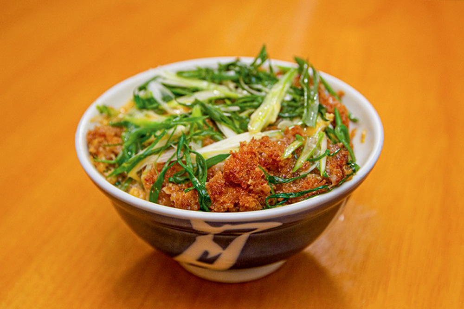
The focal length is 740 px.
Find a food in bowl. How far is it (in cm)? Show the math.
Location: (228, 138)
Edges: (88, 145), (348, 130)
Size in the image = √((348 − 88)² + (145 − 130)²) = 260 px
Actual size ≈ 13.9 cm
Distance = focal length × actual size / size in the image = 740 × 13.9 / 260 = 39.6 cm
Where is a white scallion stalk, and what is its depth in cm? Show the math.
Location: (225, 144)
Edges: (157, 160), (281, 131)
Size in the image = √((281 − 157)² + (160 − 131)²) = 127 px
Actual size ≈ 6.6 cm
Distance = focal length × actual size / size in the image = 740 × 6.6 / 127 = 38.5 cm
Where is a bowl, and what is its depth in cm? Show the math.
Location: (233, 231)
Edges: (114, 203), (365, 177)
Size in the image = √((365 − 114)² + (203 − 177)²) = 252 px
Actual size ≈ 12.5 cm
Distance = focal length × actual size / size in the image = 740 × 12.5 / 252 = 36.7 cm
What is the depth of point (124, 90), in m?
0.456
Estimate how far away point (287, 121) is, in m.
0.404
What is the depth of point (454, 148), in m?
0.508
